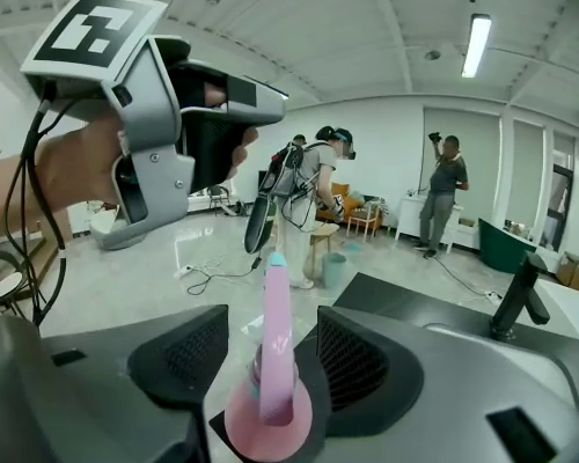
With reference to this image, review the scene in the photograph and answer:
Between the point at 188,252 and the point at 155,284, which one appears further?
the point at 188,252

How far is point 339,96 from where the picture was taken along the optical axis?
3114 millimetres

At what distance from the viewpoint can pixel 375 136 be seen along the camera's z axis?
10.378ft

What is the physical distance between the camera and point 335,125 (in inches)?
140.37

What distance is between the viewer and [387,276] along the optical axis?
1932 mm

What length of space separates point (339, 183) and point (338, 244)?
6.199 ft

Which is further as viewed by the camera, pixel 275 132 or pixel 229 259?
pixel 275 132

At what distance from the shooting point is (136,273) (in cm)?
153.9

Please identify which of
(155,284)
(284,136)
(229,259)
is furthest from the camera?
(284,136)

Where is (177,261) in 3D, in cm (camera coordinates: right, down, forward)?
(-139.0, 38.9, 192.5)

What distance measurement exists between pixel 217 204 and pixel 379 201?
365.9 cm

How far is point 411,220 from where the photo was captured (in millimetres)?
2851

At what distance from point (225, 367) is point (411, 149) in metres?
4.133

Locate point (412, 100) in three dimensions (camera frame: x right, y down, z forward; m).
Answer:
(2.410, -2.413, 2.490)

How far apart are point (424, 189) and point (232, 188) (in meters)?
4.532

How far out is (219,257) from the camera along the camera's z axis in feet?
6.991

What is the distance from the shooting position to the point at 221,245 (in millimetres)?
2442

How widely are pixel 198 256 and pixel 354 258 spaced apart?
2.072 m

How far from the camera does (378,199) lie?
11.518ft

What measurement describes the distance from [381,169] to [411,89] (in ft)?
5.317

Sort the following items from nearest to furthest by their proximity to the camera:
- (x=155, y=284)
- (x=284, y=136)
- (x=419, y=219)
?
(x=155, y=284), (x=419, y=219), (x=284, y=136)

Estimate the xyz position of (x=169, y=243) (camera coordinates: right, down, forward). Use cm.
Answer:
(-185.2, 21.0, 235.1)

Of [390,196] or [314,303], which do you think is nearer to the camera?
[314,303]
